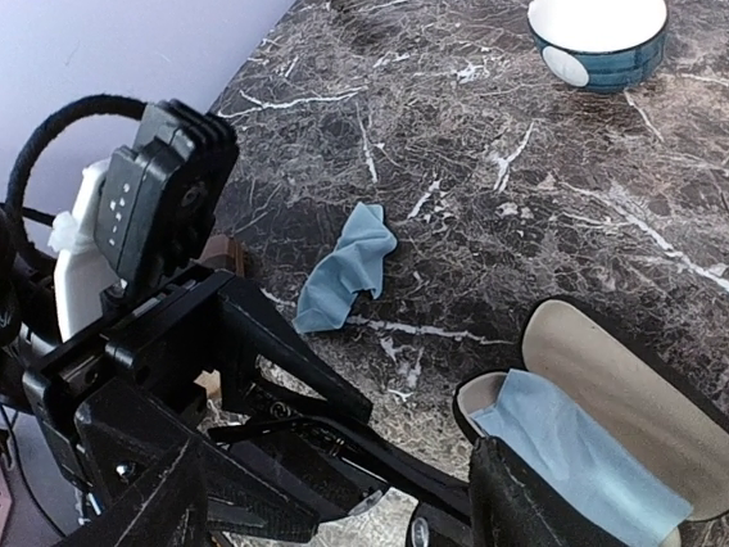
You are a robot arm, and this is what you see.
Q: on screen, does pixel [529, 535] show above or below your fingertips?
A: below
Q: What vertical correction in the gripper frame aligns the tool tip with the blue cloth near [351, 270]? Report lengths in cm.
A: down 7.5 centimetres
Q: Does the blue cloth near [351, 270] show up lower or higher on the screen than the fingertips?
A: higher
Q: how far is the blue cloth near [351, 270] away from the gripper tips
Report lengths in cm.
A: 23.7 centimetres
